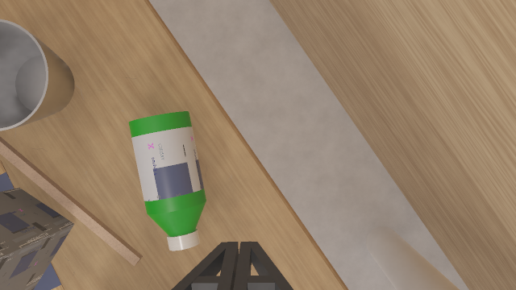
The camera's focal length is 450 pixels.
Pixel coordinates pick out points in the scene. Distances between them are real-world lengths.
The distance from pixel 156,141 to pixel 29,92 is 16.6 centimetres.
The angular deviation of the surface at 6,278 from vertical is 0 degrees.
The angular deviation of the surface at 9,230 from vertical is 0 degrees.
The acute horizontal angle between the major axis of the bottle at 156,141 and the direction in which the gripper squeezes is 80 degrees.
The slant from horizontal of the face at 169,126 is 30 degrees.
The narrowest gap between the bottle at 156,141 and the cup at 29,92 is 6.7 centimetres.
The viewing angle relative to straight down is 4 degrees.
